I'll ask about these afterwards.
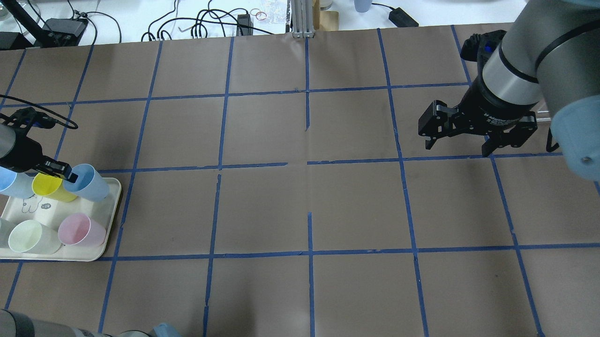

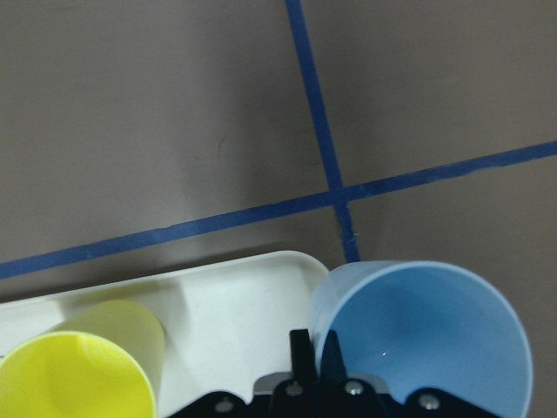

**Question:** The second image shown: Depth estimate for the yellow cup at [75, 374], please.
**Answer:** 9.6 in

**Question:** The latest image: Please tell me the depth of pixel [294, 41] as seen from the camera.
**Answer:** 10.6 in

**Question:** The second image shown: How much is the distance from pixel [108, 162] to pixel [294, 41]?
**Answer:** 5.8 in

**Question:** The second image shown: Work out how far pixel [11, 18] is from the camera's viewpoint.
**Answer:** 10.0 in

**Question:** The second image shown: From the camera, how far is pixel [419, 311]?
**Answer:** 8.2 in

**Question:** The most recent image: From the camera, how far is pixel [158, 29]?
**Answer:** 10.3 in

